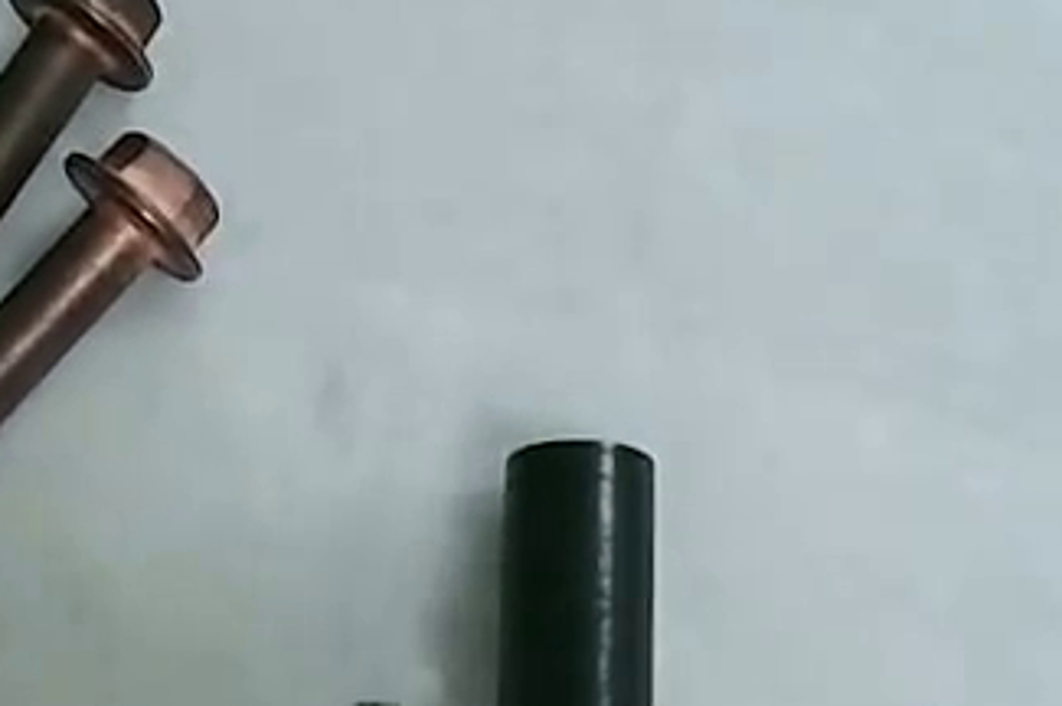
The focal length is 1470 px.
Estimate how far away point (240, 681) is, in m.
0.175
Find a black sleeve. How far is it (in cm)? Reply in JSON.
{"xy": [583, 589], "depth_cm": 16.5}
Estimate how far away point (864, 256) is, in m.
0.194
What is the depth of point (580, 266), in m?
0.191
